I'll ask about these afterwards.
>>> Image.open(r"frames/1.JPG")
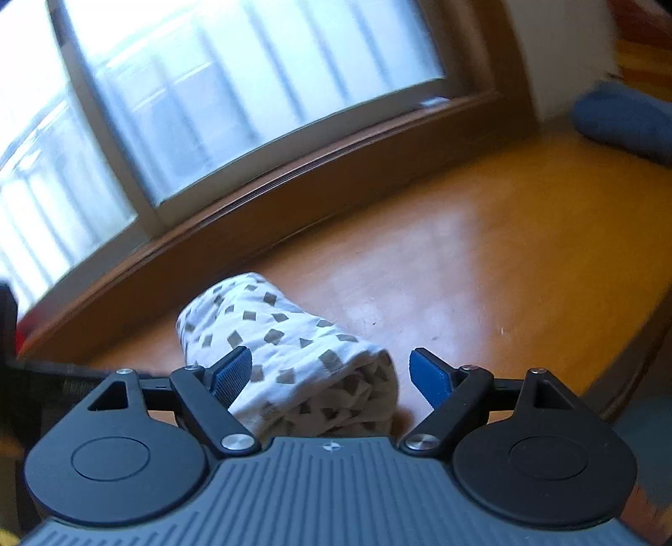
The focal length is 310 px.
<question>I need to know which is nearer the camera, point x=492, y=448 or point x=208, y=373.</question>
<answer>point x=492, y=448</answer>
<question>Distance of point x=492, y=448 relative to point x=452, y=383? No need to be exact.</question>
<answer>43 millimetres</answer>
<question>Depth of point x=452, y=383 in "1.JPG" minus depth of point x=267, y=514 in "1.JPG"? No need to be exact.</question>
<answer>55 millimetres</answer>
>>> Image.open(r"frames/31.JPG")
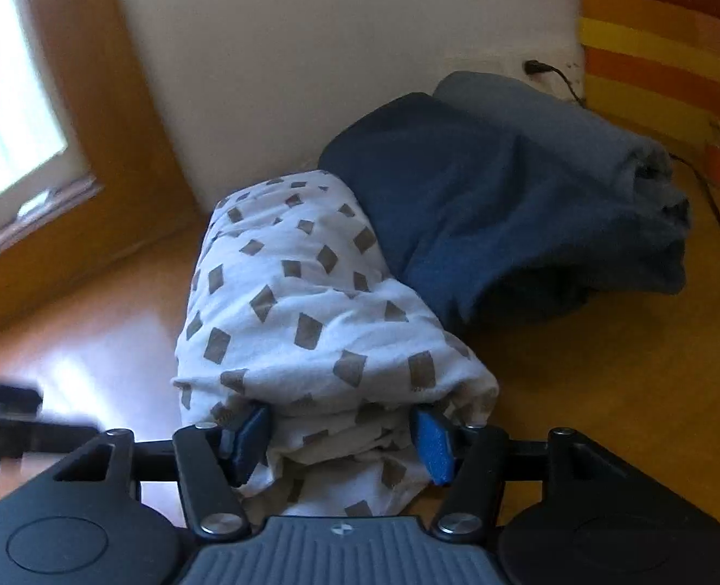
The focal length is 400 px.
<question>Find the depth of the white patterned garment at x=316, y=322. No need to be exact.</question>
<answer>114 millimetres</answer>
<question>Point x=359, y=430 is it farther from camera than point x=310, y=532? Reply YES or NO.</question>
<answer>YES</answer>
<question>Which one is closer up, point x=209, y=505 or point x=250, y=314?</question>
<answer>point x=209, y=505</answer>
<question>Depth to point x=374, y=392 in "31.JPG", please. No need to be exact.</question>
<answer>105 millimetres</answer>
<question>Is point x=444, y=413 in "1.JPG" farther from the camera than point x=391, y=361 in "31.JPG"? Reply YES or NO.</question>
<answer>NO</answer>
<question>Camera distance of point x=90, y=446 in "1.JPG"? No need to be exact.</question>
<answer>44 millimetres</answer>
